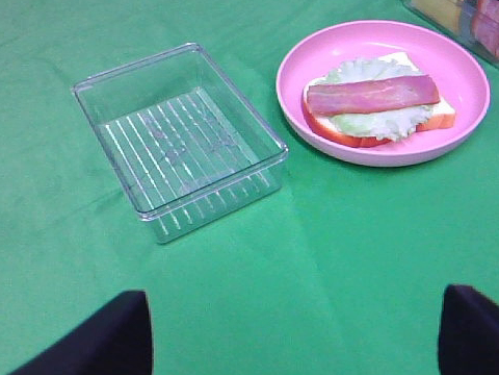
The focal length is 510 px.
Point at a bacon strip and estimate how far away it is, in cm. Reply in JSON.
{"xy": [374, 96], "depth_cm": 49.9}
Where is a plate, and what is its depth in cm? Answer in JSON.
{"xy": [460, 78], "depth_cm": 54.1}
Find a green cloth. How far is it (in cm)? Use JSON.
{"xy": [296, 307], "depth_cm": 39.2}
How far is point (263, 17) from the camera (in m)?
0.66
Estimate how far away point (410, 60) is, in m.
0.55
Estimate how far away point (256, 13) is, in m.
0.66
